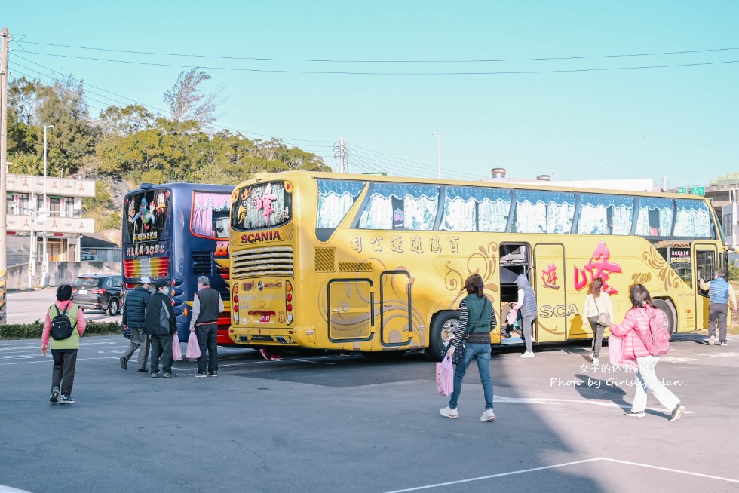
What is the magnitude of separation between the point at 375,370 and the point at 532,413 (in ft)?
19.6

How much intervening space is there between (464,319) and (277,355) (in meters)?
9.19

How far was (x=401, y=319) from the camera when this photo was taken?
1669 centimetres

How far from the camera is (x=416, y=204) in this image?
17.2m

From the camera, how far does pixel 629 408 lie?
442 inches

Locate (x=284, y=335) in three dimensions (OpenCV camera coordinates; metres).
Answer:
(-1.57, 1.64, 15.77)

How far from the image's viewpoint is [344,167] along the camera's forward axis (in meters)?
49.8

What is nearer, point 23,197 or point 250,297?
point 250,297

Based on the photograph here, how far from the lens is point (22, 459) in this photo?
8156 mm

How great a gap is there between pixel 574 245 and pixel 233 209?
7.80 meters

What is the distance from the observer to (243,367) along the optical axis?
17422 millimetres

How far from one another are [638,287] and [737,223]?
73838 mm

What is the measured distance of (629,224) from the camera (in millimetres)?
20453

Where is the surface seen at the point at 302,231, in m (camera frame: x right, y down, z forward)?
(-1.23, -0.28, 15.55)

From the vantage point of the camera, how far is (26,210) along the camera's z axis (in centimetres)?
6919

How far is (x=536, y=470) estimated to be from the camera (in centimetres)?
763

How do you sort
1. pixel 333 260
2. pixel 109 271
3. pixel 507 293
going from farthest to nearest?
pixel 109 271 → pixel 507 293 → pixel 333 260

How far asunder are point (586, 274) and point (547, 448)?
11.5 meters

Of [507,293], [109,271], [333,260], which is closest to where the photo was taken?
[333,260]

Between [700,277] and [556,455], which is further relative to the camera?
[700,277]

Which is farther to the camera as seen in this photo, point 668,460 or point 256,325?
point 256,325

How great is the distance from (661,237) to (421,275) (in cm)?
735

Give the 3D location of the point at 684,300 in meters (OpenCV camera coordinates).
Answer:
(7.82, 1.34, 21.11)
